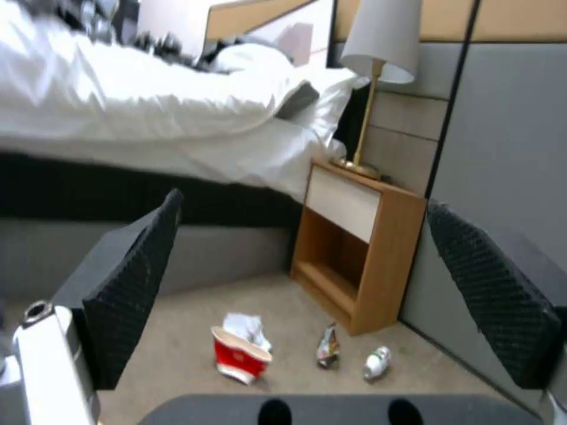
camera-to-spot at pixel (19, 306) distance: 28.4 inches
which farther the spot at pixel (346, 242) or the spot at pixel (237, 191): the spot at pixel (346, 242)
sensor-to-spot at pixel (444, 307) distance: 45.0 inches
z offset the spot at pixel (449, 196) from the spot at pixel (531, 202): 7.1 inches
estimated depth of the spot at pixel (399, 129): 49.6 inches
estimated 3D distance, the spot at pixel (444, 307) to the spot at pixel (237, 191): 34.6 inches
